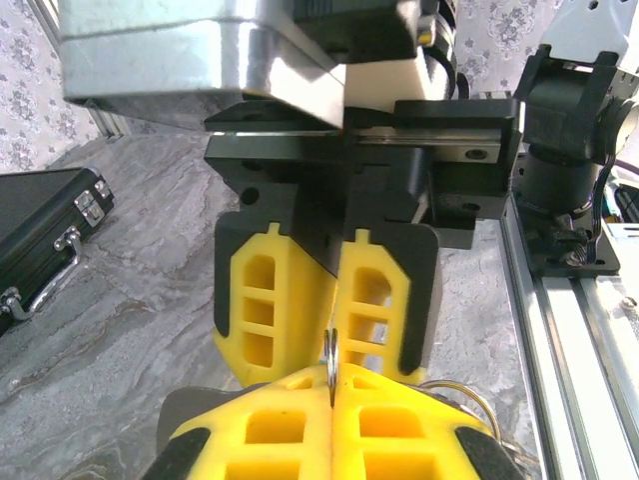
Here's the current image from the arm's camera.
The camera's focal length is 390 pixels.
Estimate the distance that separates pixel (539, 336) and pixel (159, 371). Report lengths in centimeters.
About 30.6 cm.
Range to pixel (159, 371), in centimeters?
Around 32.5 cm.
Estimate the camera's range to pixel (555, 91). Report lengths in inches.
Looks like 11.9 in.
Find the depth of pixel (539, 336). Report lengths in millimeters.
About 297 mm.
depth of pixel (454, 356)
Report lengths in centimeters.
Pixel (454, 356) sits about 29.5 cm away.
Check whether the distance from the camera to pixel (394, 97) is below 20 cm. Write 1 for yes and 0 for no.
1
